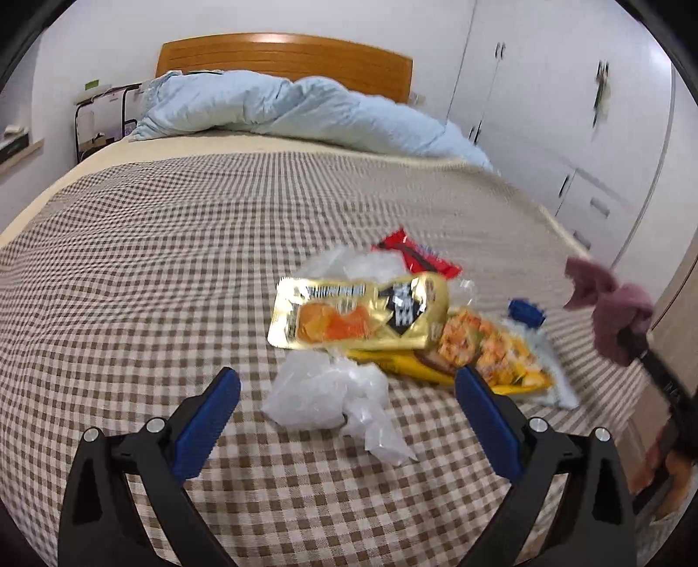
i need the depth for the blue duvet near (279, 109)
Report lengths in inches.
28.2 inches
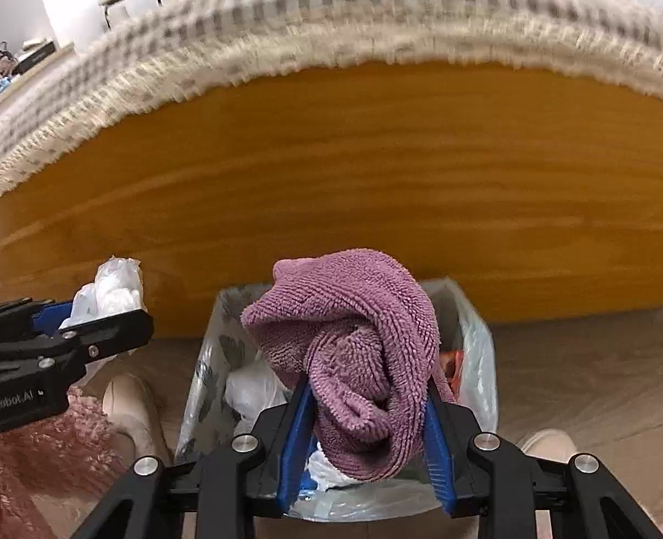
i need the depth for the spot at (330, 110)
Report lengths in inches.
7.4 inches
